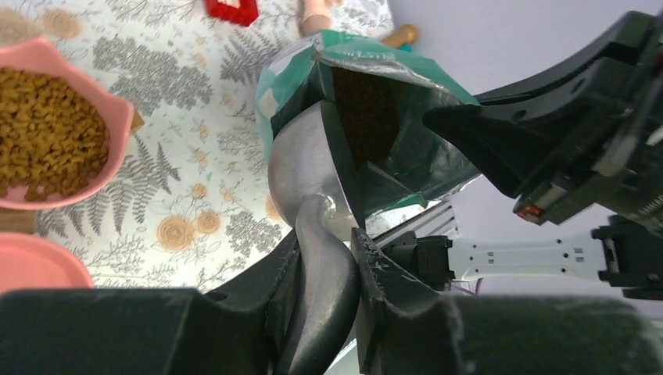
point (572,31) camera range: 63.6 centimetres
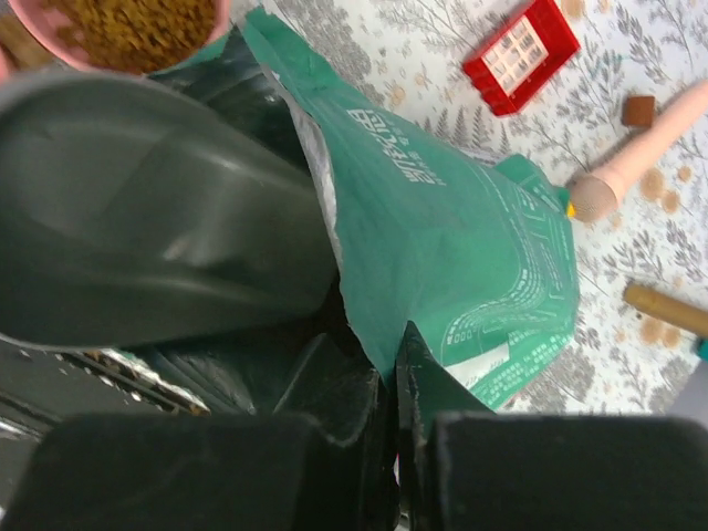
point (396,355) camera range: 11.1 centimetres
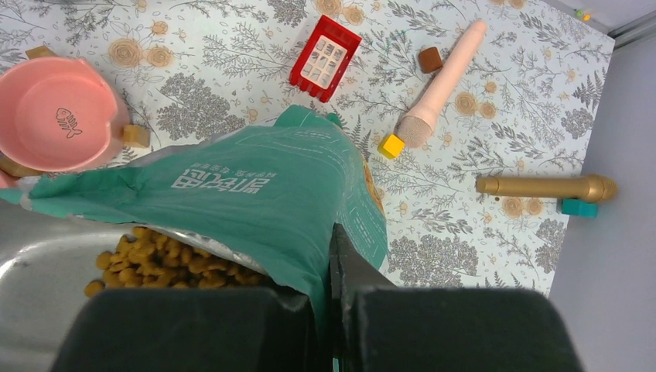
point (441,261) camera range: 51.2 centimetres
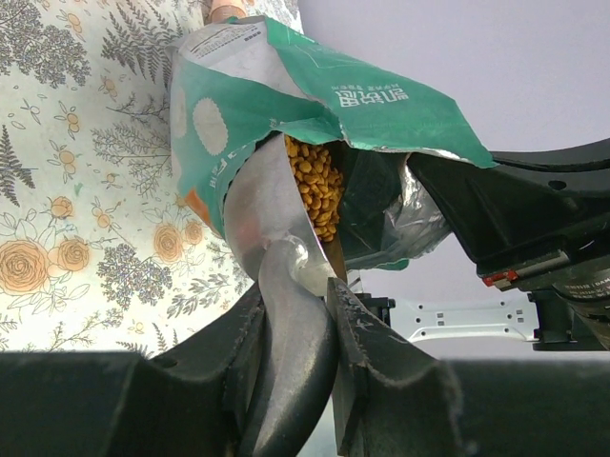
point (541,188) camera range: 22.0 centimetres
